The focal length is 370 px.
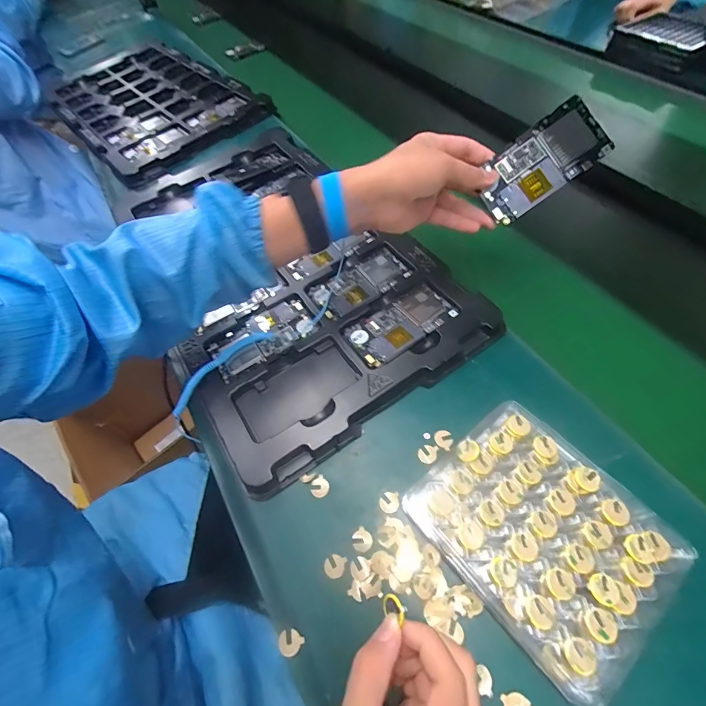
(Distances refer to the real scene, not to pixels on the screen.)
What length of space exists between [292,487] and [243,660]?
20.3 centimetres

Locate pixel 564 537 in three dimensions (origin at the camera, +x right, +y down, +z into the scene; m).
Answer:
(0.167, 0.147, 0.290)

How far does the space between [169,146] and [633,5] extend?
108.5cm

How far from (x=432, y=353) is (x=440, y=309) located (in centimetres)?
6.5

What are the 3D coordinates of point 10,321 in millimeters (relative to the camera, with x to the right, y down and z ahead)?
(-231, -21, 246)

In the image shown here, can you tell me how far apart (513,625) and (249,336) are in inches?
14.68

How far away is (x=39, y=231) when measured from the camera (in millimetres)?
882

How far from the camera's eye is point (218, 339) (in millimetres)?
451

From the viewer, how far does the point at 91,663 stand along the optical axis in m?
0.240

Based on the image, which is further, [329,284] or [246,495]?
[329,284]

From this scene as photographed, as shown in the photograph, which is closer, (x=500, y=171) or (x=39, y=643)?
(x=39, y=643)

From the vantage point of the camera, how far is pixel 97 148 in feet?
2.460

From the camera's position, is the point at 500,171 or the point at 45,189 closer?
the point at 500,171

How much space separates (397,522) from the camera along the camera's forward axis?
13.10 inches

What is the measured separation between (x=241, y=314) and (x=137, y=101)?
2.498ft

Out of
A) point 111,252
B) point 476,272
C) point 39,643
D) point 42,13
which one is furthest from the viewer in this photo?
point 42,13

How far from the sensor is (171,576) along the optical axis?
426mm

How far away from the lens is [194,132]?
726mm

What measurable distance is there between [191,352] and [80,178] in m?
0.759

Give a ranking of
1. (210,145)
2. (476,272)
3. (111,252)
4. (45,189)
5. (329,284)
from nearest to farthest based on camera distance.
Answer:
(111,252) < (329,284) < (476,272) < (210,145) < (45,189)

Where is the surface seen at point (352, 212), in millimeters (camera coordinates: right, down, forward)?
(0, -140, 363)

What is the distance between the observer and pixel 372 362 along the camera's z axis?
0.405 metres

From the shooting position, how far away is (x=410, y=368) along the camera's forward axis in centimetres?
39.2
